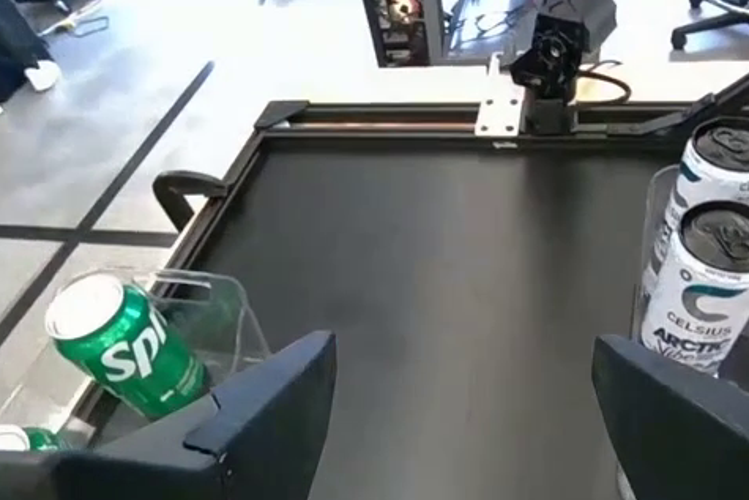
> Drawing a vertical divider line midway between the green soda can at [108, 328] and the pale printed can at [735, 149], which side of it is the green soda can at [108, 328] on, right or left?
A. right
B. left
B. left
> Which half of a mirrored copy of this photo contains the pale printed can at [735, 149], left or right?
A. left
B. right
A. left
